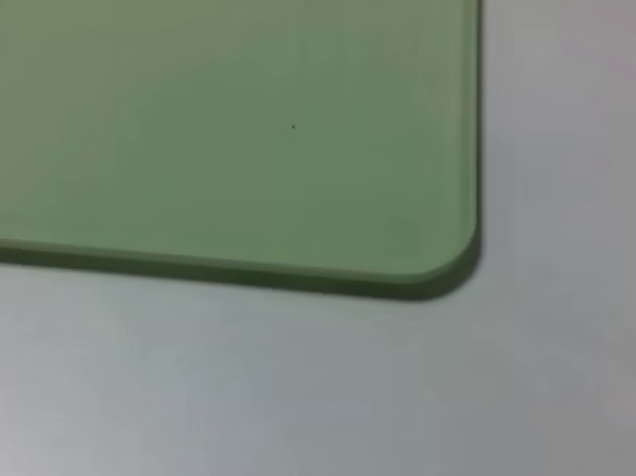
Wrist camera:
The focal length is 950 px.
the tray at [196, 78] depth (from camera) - 471 mm.
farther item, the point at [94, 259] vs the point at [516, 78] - The point at [516, 78].
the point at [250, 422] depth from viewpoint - 374 mm.
